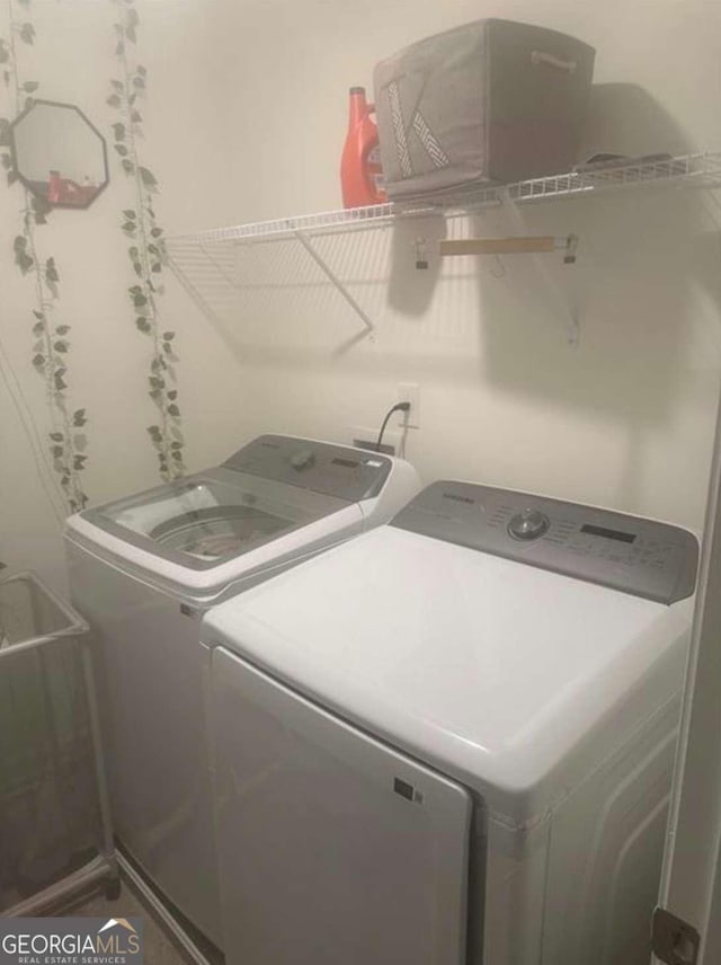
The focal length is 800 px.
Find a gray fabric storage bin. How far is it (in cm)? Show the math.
Location: (480, 107)
Edges: (381, 141), (590, 71)
Span in the image = √((590 - 381)² + (141 - 71)²) = 220 px
Real span ≈ 39.4 cm
Depth = focal length · real span / span in the image = 800 · 39.4 / 220 = 143.3 cm
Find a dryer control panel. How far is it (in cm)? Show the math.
Location: (560, 537)
Edges: (409, 503), (695, 568)
Span in the image = √((695 - 409)² + (568 - 503)²) = 293 px
Real span ≈ 57.4 cm
Depth = focal length · real span / span in the image = 800 · 57.4 / 293 = 156.7 cm
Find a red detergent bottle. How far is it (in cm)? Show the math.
Location: (361, 156)
Edges: (359, 87), (363, 206)
Span in the image = √((363 - 359)² + (206 - 87)²) = 119 px
Real span ≈ 26.9 cm
Depth = focal length · real span / span in the image = 800 · 26.9 / 119 = 180.8 cm
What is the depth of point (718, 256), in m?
1.478
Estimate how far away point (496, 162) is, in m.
1.413
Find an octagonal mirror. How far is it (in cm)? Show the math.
Location: (59, 155)
Edges: (28, 107), (91, 203)
Span in the image = √((91 - 28)² + (203 - 107)²) = 115 px
Real span ≈ 29.4 cm
Depth = focal length · real span / span in the image = 800 · 29.4 / 115 = 204.5 cm
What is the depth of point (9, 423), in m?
2.106
